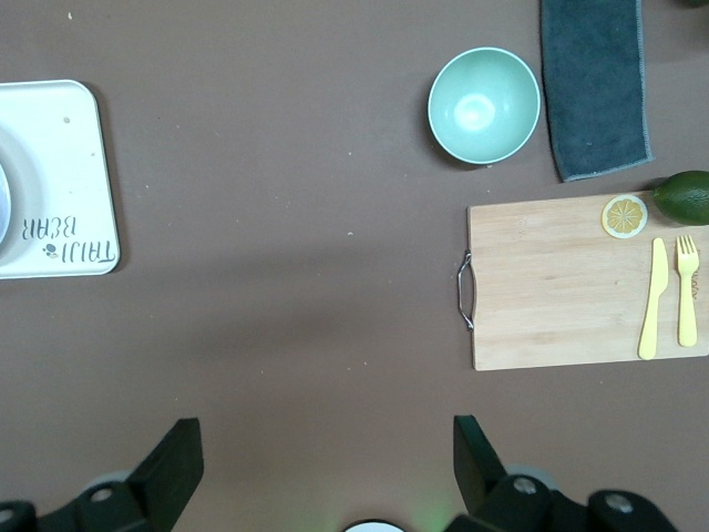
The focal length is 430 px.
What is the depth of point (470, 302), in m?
0.607
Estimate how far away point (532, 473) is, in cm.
65.6
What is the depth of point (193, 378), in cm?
64.8
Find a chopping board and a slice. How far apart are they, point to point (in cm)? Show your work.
Chopping board: at (562, 285), depth ≈ 59.1 cm
Slice: at (624, 218), depth ≈ 56.8 cm
Difference across the image ≈ 11.6 cm
Depth difference = 59.1 − 56.8 = 2.3 cm
Straight-line distance = √(difference across the image² + depth difference²) = √(11.6² + 2.3²) = 11.8 cm
